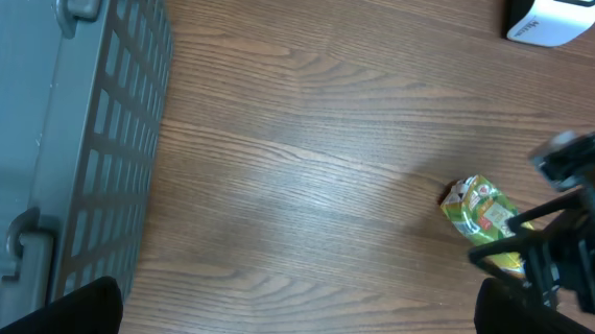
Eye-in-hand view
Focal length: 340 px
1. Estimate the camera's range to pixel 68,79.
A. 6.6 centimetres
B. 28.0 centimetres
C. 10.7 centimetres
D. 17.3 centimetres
D.
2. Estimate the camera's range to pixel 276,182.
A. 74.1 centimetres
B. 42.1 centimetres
B.
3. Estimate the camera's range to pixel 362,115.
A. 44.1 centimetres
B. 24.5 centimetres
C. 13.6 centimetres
A.
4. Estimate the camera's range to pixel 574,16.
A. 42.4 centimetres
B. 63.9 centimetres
A.
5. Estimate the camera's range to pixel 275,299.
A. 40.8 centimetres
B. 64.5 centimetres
A.
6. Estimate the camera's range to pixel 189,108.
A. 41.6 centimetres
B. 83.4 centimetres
A.
